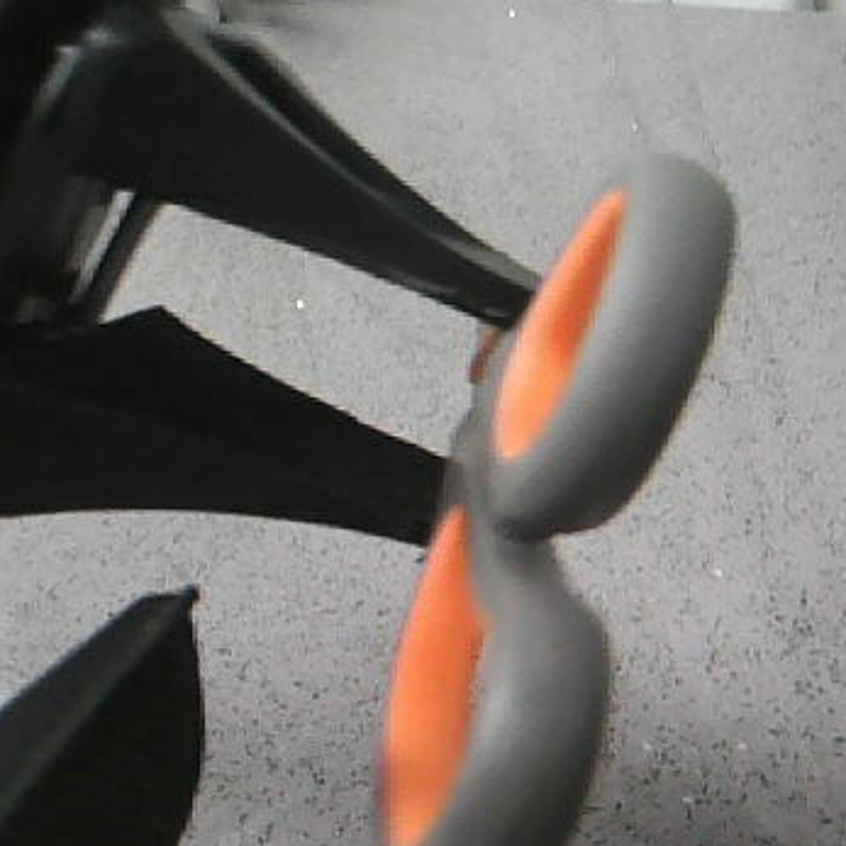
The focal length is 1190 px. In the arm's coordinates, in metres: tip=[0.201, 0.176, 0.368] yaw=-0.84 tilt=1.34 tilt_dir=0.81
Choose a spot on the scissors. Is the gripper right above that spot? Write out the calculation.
Scissors: at (515, 686)
Where the gripper would land: (579, 666)
Gap right in the image ≈ -0.002 m
Gap up in the image ≈ -0.011 m
Image right, in the arm's axes = (cos(yaw), sin(yaw)) = (cos(-0.84), sin(-0.84)) = (0.667, -0.745)
Image up, in the arm's axes = (-sin(yaw), cos(yaw)) = (0.745, 0.667)
Move = gap right × image right + gap up × image up = -0.002 × (0.667, -0.745) + (-0.011) × (0.745, 0.667) = (-0.010, -0.006) m
Goal = tip + move = (0.201, 0.176) + (-0.010, -0.006) = (0.191, 0.170) m
Distance to move = √((-0.010)² + (-0.006)²) = 0.012 m
Lined up (within 0.02 m)? 0.012 < 0.02, so yes
